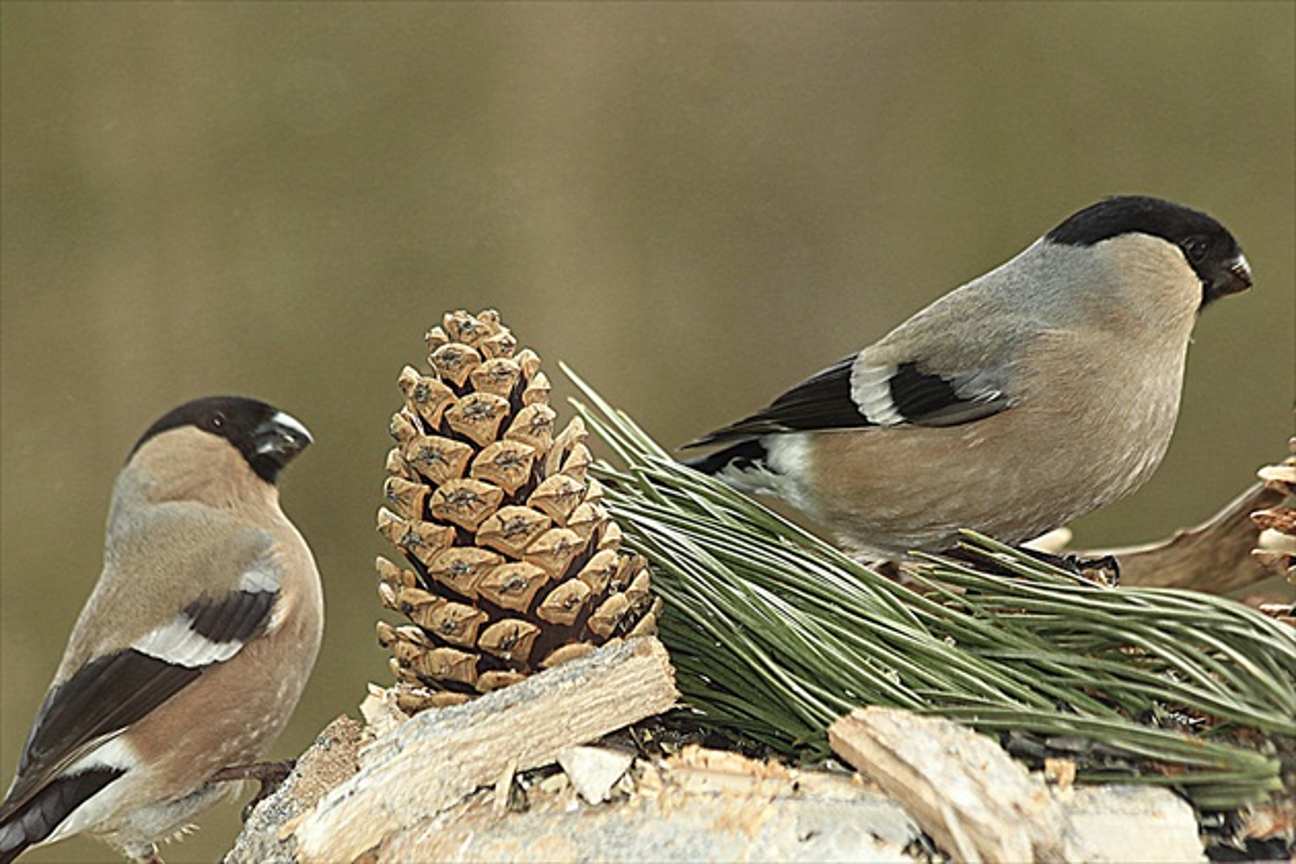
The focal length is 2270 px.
Say the depth of the pine cone located at [494, 525].
~44.9 centimetres
how wide would u say the bird located at [1000, 389] is
~6.4 centimetres
Next: overall length of the pine cone located at [494, 525].
~7.4 centimetres
From where this photo was taken, how far away is the bird located at [1000, 389]?
~55.9 centimetres
